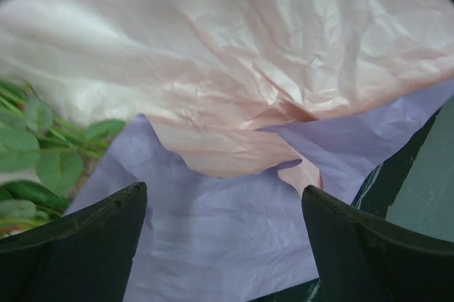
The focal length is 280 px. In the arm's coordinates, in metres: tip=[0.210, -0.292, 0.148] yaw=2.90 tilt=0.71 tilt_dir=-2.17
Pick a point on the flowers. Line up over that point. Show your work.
Flowers: at (18, 141)
Spot straight below the gripper: (186, 146)
Gap right in the picture ≈ -0.126 m
Gap up in the picture ≈ 0.017 m
Picture right, in the arm's axes = (cos(yaw), sin(yaw)) = (cos(2.90), sin(2.90)) = (-0.971, 0.239)
Picture up, in the arm's axes = (-sin(yaw), cos(yaw)) = (-0.239, -0.971)
Move = gap right × picture right + gap up × picture up = -0.126 × (-0.971, 0.239) + 0.017 × (-0.239, -0.971) = (0.118, -0.047) m
Goal = tip + move = (0.210, -0.292) + (0.118, -0.047) = (0.328, -0.339) m
Length of the move = √(0.118² + (-0.047)²) = 0.127 m
Already lined up (within 0.02 m)? 0.127 ≥ 0.02, so no
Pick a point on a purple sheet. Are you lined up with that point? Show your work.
Purple sheet: at (217, 249)
Spot straight below the gripper: (186, 146)
Gap right in the picture ≈ 0.018 m
Gap up in the picture ≈ -0.090 m
Picture right, in the arm's axes = (cos(yaw), sin(yaw)) = (cos(2.90), sin(2.90)) = (-0.971, 0.239)
Picture up, in the arm's axes = (-sin(yaw), cos(yaw)) = (-0.239, -0.971)
Move = gap right × picture right + gap up × picture up = 0.018 × (-0.971, 0.239) + (-0.090) × (-0.239, -0.971) = (0.004, 0.092) m
Goal = tip + move = (0.210, -0.292) + (0.004, 0.092) = (0.214, -0.200) m
Length of the move = √(0.004² + 0.092²) = 0.092 m
Lined up (within 0.02 m)? 0.092 ≥ 0.02, so no
